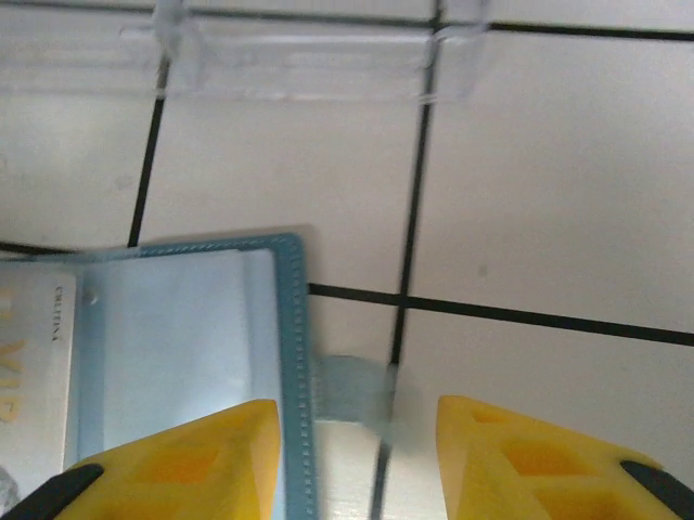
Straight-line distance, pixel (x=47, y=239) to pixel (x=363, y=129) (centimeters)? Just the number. 12.5
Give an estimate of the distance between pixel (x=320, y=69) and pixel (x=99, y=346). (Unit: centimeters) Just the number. 12.3
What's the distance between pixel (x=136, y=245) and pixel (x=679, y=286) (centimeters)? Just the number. 18.3
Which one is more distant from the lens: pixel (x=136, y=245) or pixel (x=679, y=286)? pixel (x=136, y=245)
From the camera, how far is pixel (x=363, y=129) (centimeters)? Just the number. 15.0
